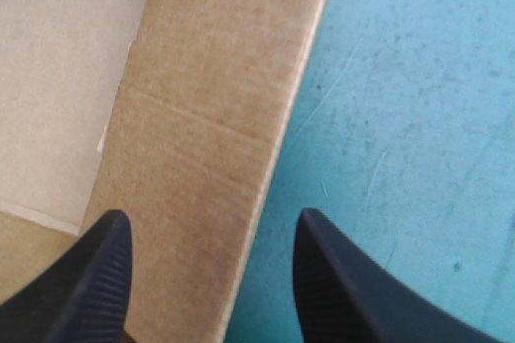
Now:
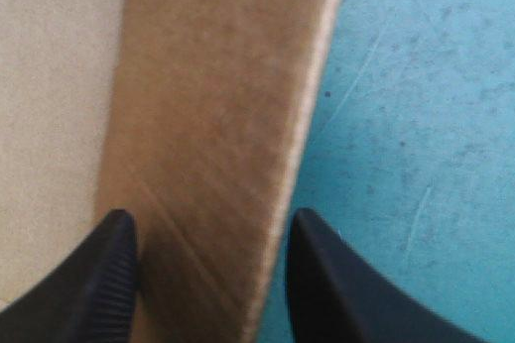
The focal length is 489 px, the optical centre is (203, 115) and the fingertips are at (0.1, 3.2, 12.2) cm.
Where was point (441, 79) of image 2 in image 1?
[393, 81]
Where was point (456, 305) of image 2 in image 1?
[401, 235]
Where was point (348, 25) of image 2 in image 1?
[334, 43]
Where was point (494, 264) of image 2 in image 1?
[427, 206]
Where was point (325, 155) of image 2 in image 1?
[315, 127]
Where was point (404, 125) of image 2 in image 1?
[368, 110]
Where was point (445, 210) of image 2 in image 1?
[394, 168]
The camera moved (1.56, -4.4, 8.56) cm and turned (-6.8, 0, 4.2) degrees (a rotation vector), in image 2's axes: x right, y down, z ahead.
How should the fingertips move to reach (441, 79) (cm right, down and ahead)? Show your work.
Match in image 1: (393, 81)
Lens distortion: small
With the camera's turn undone = (393, 81) rotated by (6.8, 0, -4.2) degrees = (391, 8)
Disparity in y = 8 - 79 = -71 px
Pixels from centre = 8 - 115 = -107 px
Depth = (focal length · move down - pixels from centre · move ahead) / disparity = (489 · (-4.4) - (-107) · 8.56) / (-71) = (-2151.6 - (-915.92)) / (-71) = -1235.68 / (-71) = 17.4 cm
Right of the camera = (x - centre x) · depth / focal length = (441 - 203) · 17.4 / 489 = 8.5 cm
Down from the camera = (y - centre y) · depth / focal length = (79 - 115) · 17.4 / 489 = -1.3 cm
Offset = (right, down, depth) - fingertips = (8.5, -1.3, 17.4) - (0.1, 3.2, 12.2) = (8.4, -4.5, 5.2) cm
Would the fingertips close on that exact spot? no
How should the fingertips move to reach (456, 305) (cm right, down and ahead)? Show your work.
Match in image 1: (401, 235)
Lens distortion: small
With the camera's turn undone = (401, 235) rotated by (6.8, 0, -4.2) degrees = (403, 161)
Disparity in y = 161 - 305 = -144 px
Pixels from centre = 161 - 115 = 46 px
Depth = (focal length · move down - pixels from centre · move ahead) / disparity = (489 · (-4.4) - 46 · 8.56) / (-144) = (-2151.6 - 393.76) / (-144) = -2545.36 / (-144) = 17.7 cm
Right of the camera = (x - centre x) · depth / focal length = (456 - 203) · 17.7 / 489 = 9.2 cm
Down from the camera = (y - centre y) · depth / focal length = (305 - 115) · 17.7 / 489 = 6.9 cm
Offset = (right, down, depth) - fingertips = (9.2, 6.9, 17.7) - (0.1, 3.2, 12.2) = (9.1, 3.7, 5.5) cm
Would the fingertips close on that exact spot? no
